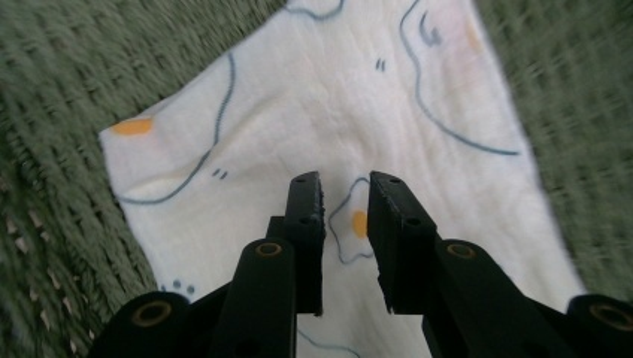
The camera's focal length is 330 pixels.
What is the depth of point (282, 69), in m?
0.111
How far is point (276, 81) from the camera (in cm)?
11.2
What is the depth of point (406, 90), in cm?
11.4
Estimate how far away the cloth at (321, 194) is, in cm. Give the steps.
Physical size ≈ 14.5 cm
Opposite edges: (150, 259), (516, 122)
Size in the image = √((516 − 150)² + (259 − 122)²) = 391 px
Depth = focal length × physical size / size in the image = 330 × 14.5 / 391 = 12.2 cm
